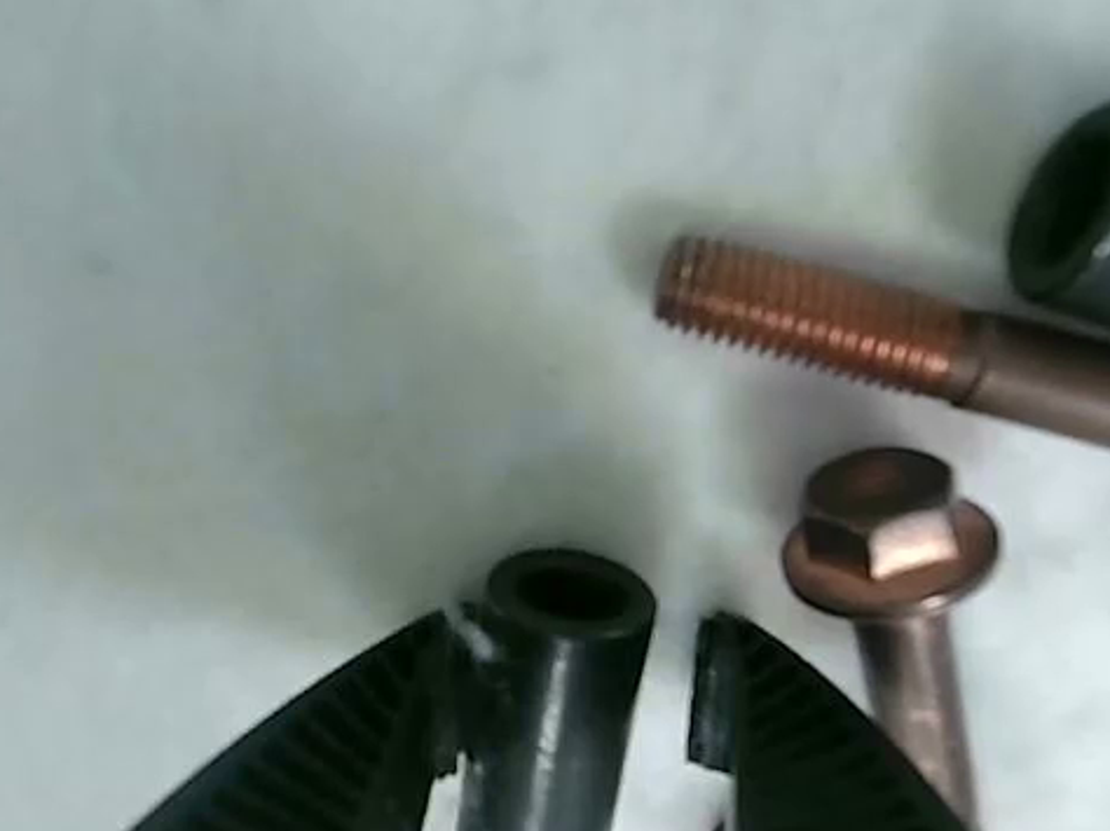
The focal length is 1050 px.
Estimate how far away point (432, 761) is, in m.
0.117
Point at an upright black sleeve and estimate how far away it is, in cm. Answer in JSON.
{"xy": [558, 729], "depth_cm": 11.1}
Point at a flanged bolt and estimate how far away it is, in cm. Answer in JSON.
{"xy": [898, 555], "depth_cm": 10.0}
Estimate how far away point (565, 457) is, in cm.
11.3
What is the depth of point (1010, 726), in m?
0.125
